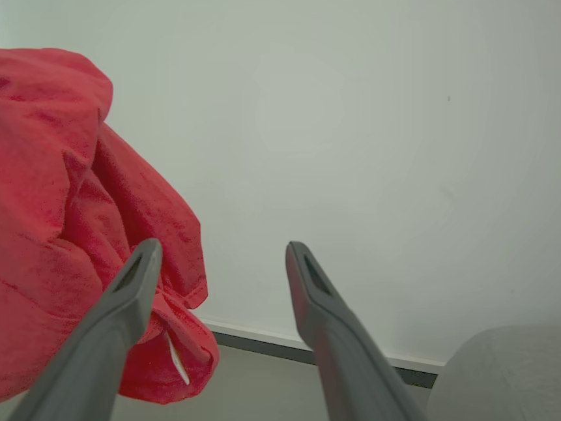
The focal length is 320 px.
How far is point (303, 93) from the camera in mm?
611

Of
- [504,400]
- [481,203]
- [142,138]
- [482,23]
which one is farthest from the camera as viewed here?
[142,138]

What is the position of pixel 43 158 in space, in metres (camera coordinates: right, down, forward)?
(-0.115, -0.026, 0.139)

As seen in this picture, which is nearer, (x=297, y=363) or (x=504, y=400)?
(x=504, y=400)

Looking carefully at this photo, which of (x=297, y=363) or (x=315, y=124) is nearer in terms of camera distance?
(x=315, y=124)

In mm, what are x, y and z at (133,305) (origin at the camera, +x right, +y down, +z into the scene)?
(-38, 24, 76)

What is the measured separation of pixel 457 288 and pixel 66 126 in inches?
27.96

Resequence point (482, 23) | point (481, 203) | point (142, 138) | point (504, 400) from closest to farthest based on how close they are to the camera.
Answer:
point (504, 400) → point (482, 23) → point (481, 203) → point (142, 138)

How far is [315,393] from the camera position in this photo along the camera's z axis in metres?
0.708

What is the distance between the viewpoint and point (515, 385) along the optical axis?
0.348m

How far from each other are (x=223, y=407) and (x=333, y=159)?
572 millimetres

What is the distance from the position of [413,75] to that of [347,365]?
595 mm

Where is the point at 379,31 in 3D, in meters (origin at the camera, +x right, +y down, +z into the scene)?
(0.156, -0.290, 0.560)

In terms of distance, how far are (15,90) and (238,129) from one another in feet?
1.702

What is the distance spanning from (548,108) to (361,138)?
10.73 inches

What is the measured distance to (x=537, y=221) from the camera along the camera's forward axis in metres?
0.599

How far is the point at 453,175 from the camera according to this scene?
0.603 m

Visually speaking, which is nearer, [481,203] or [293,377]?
[481,203]

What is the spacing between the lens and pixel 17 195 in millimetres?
132

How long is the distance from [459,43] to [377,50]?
0.118 meters

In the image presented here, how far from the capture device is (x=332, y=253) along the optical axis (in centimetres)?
70.0

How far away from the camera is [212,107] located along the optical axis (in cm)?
65.4

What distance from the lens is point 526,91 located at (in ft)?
1.789
